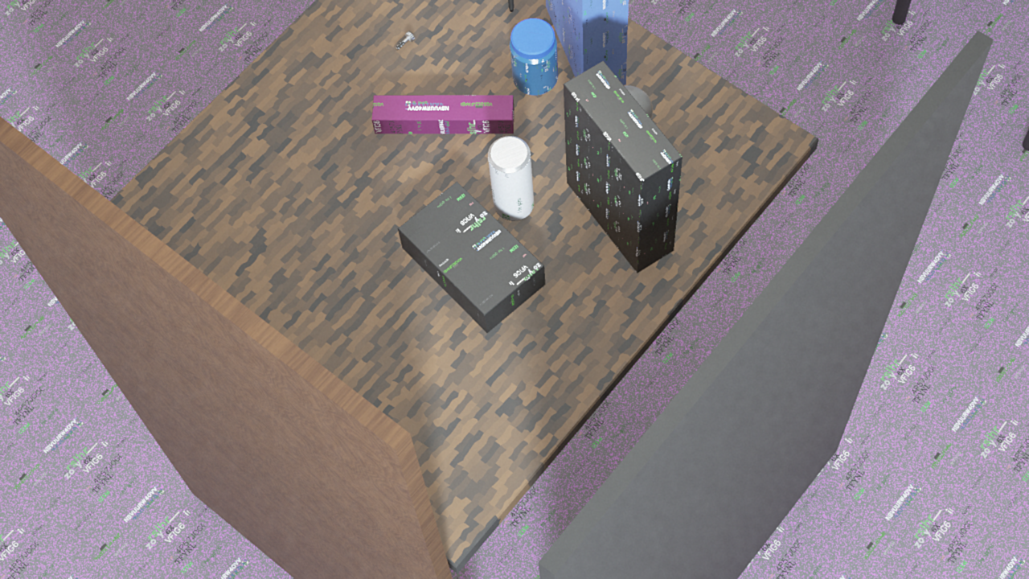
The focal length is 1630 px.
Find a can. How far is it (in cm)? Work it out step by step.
Position in the image: (511, 178)
Endpoints: (491, 180), (531, 176)
Size in pixels = √((531 − 491)² + (180 − 176)²) = 40 px
True size ≈ 5.0 cm
Depth = focal length × true size ÷ size in pixels = 1630 × 5.0 ÷ 40 = 203.8 cm
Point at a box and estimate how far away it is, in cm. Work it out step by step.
Position in the image: (444, 114)
Endpoints: (372, 114), (514, 114)
Size in pixels = 514 − 372 = 142 px
True size ≈ 18.9 cm
Depth = focal length × true size ÷ size in pixels = 1630 × 18.9 ÷ 142 = 217.0 cm
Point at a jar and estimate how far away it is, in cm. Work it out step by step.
Position in the image: (534, 56)
Endpoints: (532, 18), (535, 95)
Size in pixels = √((535 − 532)² + (95 − 18)²) = 77 px
True size ≈ 10.7 cm
Depth = focal length × true size ÷ size in pixels = 1630 × 10.7 ÷ 77 = 226.5 cm
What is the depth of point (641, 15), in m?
3.39
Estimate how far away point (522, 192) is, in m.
2.07
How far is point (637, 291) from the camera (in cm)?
208.1
